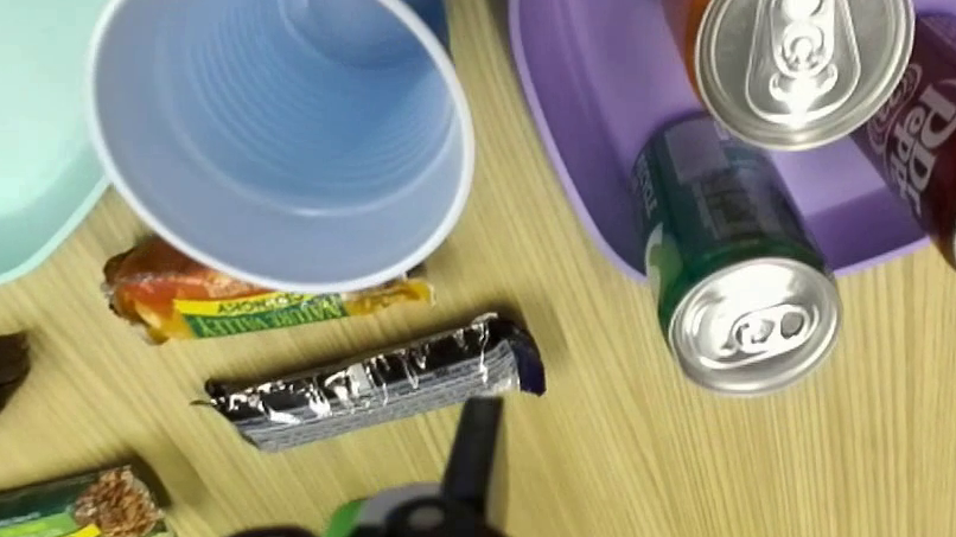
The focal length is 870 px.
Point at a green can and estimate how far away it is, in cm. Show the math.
Position in the image: (737, 256)
Edges: (654, 295), (797, 216)
Span in pixels = sqrt((797 - 654)**2 + (295 - 216)**2) = 163 px
Physical span ~ 5.0 cm
Depth = focal length * physical span / span in pixels = 870 * 5.0 / 163 = 26.7 cm
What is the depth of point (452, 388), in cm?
39.5
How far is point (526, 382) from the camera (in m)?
0.397
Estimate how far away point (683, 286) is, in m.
0.258
